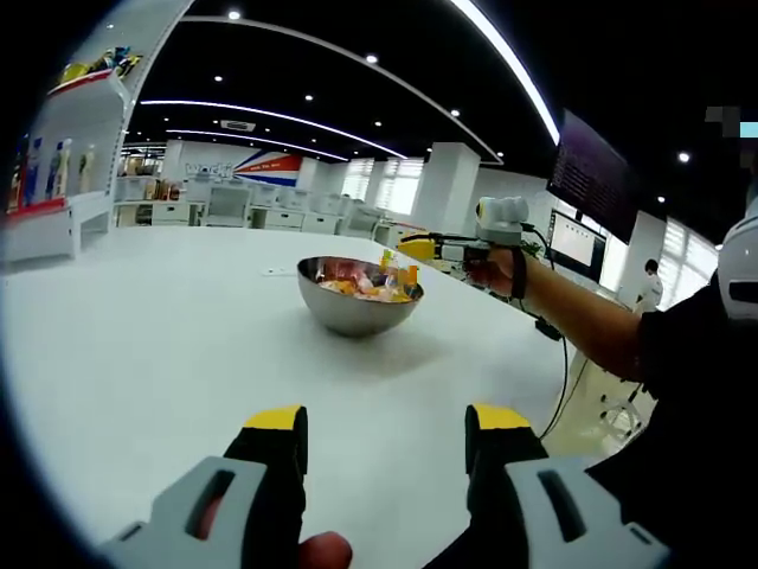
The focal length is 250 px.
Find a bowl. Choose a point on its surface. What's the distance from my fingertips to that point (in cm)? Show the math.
Where the fingertips would meet: pixel (382, 385), depth ≈ 12.4 cm
Bowl: pixel (351, 317), depth ≈ 31.5 cm
Ahead = object depth − fingertip depth = 31.5 − 12.4 = 19.1 cm
Right of the fingertips ≈ -4.3 cm
Down from the fingertips ≈ -1.5 cm
Distance = √(ahead² + right² + down²) = √(19.1² + (-4.3)² + (-1.5)²) = 19.6 cm
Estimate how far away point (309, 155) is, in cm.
591.4
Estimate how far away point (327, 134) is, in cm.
524.9
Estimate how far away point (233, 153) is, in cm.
555.7
